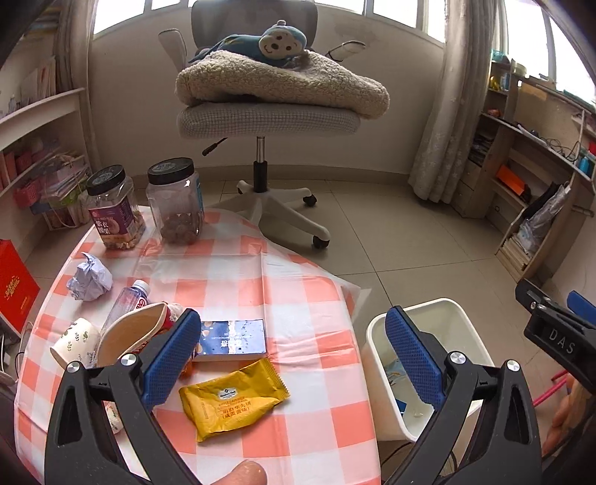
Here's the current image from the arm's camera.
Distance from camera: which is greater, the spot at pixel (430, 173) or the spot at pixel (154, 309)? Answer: Probably the spot at pixel (430, 173).
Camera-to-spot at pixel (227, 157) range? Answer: That's 118.0 cm.
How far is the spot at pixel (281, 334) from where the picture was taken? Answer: 30.5 cm.
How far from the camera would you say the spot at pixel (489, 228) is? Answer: 116.2 cm or so.
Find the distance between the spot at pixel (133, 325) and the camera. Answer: About 17.7 cm from the camera.
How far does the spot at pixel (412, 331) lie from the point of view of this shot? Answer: That's 8.5 cm.
